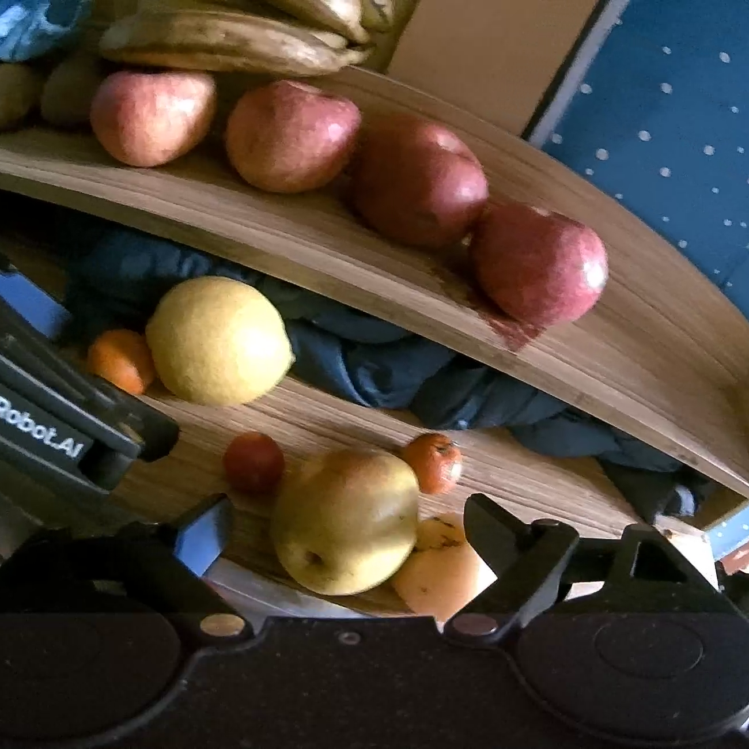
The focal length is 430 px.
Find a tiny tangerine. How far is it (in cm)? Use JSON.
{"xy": [434, 462], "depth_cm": 19.4}
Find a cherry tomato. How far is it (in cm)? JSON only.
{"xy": [254, 461], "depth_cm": 16.8}
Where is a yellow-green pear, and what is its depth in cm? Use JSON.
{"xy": [345, 536], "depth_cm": 13.1}
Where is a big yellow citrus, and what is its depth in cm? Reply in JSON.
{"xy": [218, 340], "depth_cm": 16.4}
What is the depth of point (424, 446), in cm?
19.8
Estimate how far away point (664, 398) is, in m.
0.224
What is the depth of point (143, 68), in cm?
14.4
